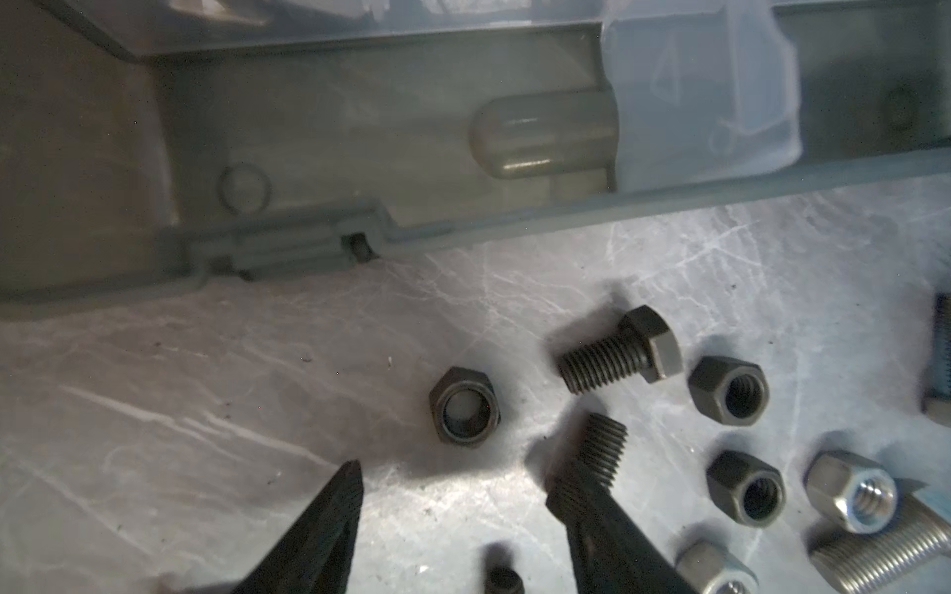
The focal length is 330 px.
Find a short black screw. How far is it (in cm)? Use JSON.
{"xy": [617, 354], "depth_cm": 10.5}
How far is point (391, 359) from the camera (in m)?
0.111
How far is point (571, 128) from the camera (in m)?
0.112
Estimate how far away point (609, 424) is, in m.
0.110
